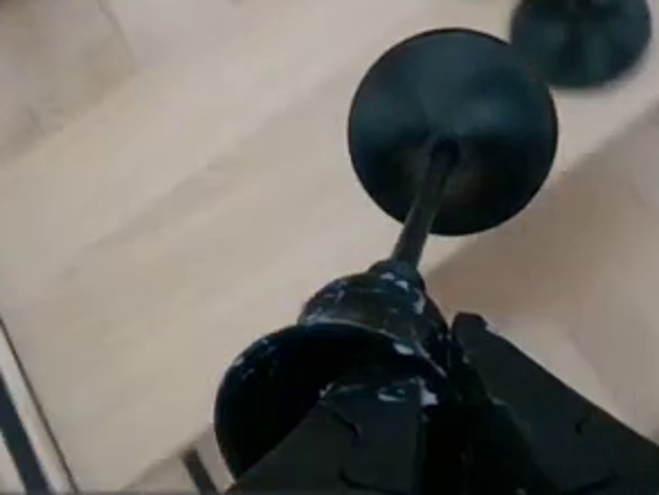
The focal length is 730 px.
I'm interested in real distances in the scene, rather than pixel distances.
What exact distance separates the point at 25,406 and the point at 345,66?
9.16 inches

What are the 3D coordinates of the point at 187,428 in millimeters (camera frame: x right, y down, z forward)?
(-67, 86, 351)

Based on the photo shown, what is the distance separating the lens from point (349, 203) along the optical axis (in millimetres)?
365

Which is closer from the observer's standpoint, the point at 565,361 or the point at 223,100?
the point at 223,100

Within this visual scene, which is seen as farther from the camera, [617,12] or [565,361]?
[565,361]

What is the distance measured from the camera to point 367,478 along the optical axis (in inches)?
2.39

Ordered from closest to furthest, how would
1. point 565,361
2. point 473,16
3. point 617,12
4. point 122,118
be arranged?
point 617,12 → point 473,16 → point 122,118 → point 565,361

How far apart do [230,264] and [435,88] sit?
19.9 cm

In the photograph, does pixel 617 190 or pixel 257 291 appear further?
pixel 617 190

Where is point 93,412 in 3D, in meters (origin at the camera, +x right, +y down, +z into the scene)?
(-0.117, 0.081, 0.366)

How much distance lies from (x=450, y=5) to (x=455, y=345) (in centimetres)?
32.7

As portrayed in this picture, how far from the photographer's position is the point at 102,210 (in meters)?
0.40

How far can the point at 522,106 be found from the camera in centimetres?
19.1

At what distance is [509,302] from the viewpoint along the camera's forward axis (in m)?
0.48

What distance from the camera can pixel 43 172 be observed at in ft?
1.37

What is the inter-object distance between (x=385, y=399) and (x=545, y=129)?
13.5 cm

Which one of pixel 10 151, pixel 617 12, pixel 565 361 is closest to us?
pixel 617 12

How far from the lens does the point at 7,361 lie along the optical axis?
35.5cm

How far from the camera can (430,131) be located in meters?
0.20

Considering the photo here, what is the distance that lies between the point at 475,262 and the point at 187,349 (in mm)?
214

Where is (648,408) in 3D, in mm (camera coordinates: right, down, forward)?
(194, 97, 436)

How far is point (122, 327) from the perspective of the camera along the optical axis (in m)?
0.38

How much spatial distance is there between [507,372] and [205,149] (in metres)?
0.33
